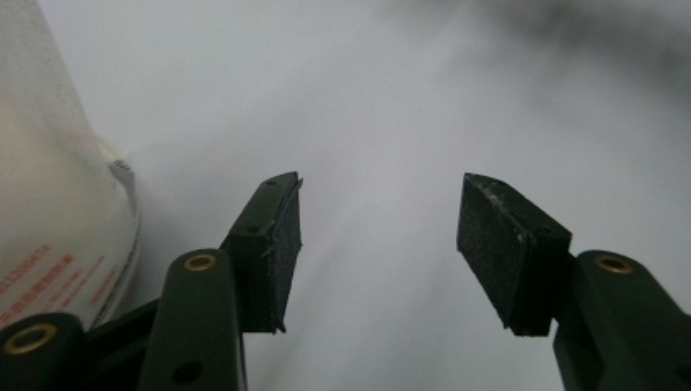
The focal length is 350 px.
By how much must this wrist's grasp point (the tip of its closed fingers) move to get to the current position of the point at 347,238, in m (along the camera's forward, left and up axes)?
(0.061, 0.009, -0.015)

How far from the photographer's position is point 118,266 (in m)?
0.116

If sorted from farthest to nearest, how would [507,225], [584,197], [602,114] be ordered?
[602,114] → [584,197] → [507,225]

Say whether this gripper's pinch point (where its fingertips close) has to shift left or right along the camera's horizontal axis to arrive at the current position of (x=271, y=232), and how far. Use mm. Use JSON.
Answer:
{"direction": "left", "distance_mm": 26}

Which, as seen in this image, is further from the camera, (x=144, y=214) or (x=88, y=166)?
(x=144, y=214)

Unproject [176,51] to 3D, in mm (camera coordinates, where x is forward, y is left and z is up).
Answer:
(199, 95, 82)

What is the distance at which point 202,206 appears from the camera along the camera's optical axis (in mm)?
167

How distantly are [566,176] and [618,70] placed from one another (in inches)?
4.75

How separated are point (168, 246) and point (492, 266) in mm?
135

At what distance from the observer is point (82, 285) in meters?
0.101

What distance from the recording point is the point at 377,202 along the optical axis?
0.185 meters

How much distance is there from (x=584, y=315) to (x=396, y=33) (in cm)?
21.8

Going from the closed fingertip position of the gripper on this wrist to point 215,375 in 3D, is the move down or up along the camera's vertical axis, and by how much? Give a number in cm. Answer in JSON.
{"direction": "down", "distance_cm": 1.8}

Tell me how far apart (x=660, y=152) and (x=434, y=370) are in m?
0.226

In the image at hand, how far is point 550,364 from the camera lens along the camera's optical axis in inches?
6.65

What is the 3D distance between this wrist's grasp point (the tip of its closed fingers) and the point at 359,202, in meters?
0.070

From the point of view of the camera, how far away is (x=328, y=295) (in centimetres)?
16.1

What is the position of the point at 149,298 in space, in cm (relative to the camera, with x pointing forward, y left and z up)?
(14.7, 8.1, -4.4)

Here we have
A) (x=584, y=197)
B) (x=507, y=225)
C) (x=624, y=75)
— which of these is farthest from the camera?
(x=624, y=75)

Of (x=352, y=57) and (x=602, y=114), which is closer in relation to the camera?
(x=352, y=57)

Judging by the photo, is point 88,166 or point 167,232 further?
point 167,232

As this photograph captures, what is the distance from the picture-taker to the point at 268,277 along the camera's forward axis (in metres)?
0.076

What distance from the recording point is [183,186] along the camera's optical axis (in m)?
0.169

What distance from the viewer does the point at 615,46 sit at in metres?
0.277

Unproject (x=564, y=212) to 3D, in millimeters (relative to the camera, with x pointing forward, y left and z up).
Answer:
(207, -130, -11)

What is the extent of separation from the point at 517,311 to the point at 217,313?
62 mm

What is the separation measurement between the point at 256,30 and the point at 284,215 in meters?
0.170
